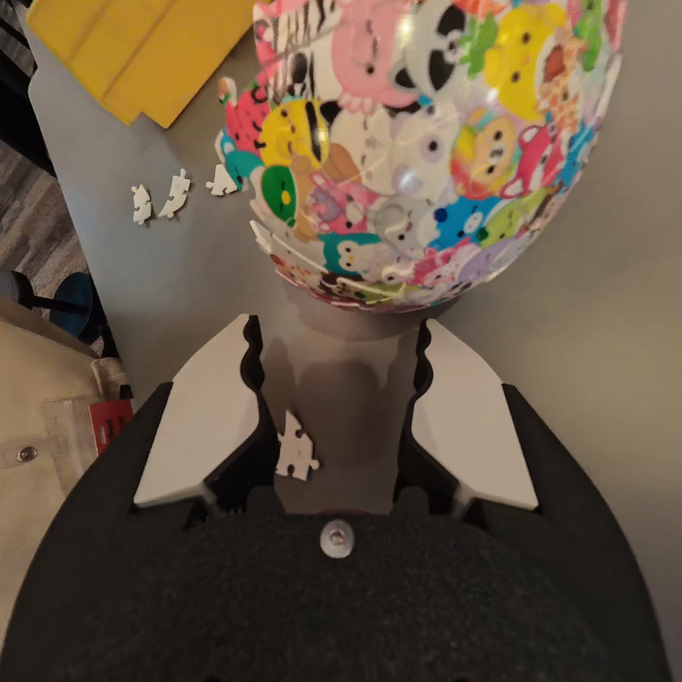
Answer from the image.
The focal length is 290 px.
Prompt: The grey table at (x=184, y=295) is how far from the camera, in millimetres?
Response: 243mm

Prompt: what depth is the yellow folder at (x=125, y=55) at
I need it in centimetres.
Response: 22.1cm

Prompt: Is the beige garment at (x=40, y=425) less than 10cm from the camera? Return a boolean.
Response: false

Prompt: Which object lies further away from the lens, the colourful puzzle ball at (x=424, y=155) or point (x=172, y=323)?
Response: point (x=172, y=323)

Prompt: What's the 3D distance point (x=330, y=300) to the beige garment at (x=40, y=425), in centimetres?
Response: 24.4cm

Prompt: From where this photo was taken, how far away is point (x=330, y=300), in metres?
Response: 0.103m

